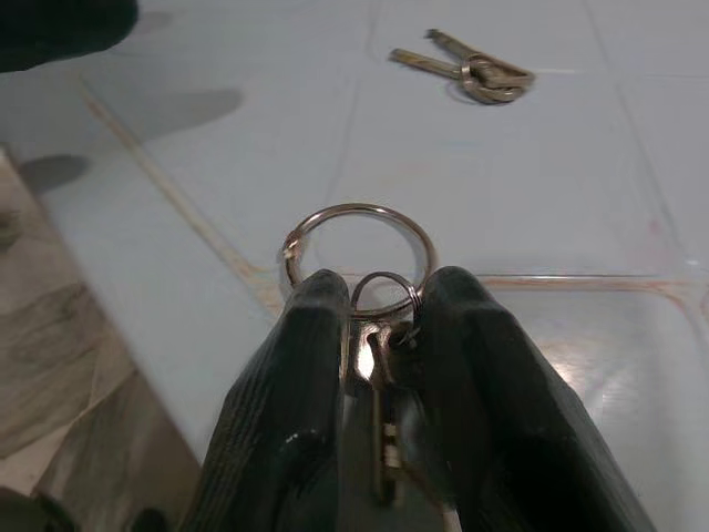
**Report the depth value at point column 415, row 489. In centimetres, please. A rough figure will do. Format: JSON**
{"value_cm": 9}

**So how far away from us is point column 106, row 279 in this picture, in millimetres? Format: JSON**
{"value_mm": 120}

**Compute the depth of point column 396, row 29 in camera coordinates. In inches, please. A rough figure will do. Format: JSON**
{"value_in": 8}

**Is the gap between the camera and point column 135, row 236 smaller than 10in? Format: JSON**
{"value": true}

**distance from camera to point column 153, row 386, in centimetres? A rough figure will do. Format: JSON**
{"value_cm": 10}

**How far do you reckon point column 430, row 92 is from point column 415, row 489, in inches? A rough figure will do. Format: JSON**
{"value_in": 6}

